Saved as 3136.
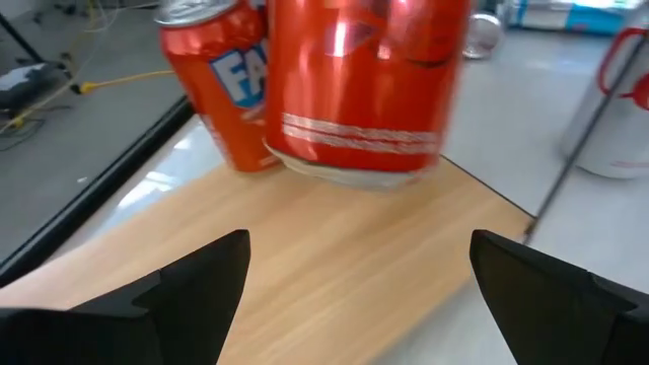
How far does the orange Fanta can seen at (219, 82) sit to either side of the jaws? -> 76 mm to the left
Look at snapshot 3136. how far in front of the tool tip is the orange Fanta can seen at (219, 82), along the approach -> 111 mm
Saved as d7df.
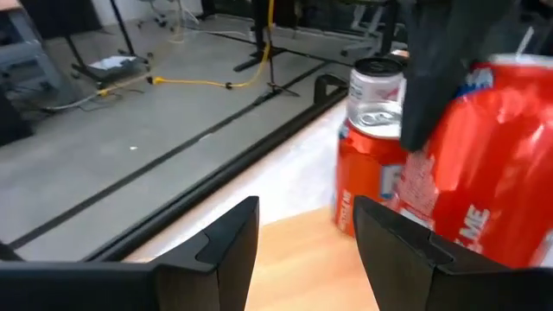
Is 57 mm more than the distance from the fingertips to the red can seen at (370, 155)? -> No
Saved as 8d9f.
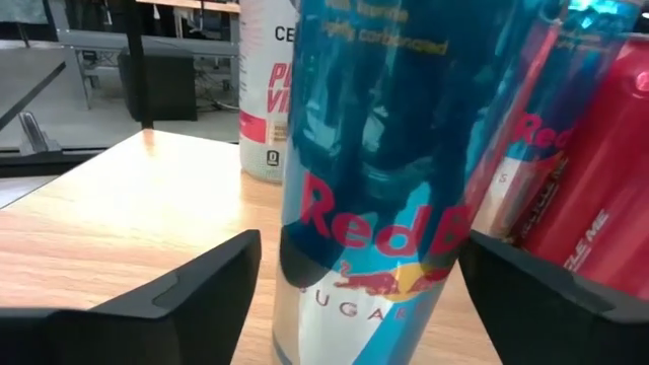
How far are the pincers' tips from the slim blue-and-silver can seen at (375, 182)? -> 50 mm
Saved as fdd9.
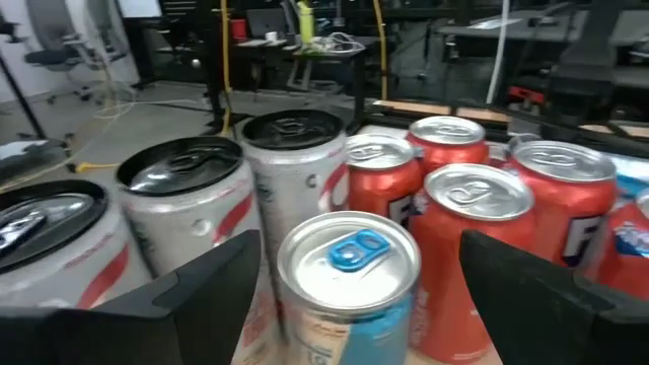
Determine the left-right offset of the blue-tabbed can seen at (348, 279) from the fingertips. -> 2 mm to the left
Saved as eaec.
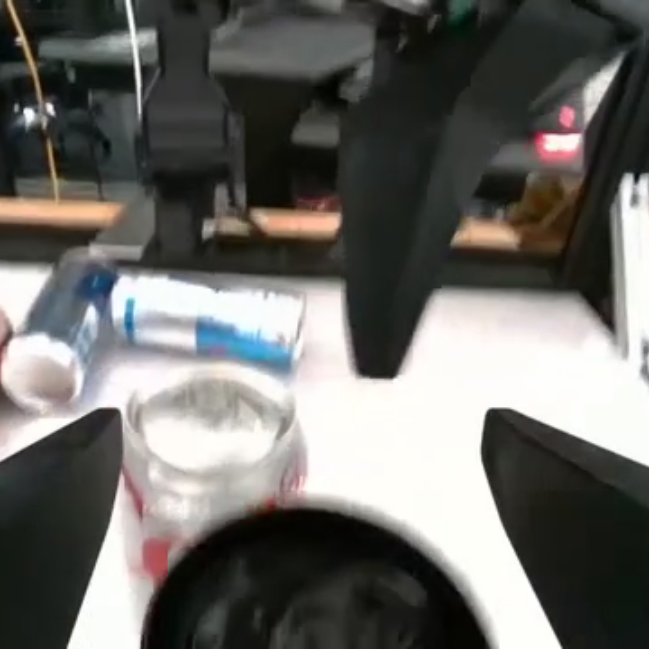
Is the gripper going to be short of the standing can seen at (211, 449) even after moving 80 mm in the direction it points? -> No
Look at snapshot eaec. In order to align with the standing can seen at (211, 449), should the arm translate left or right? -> Left
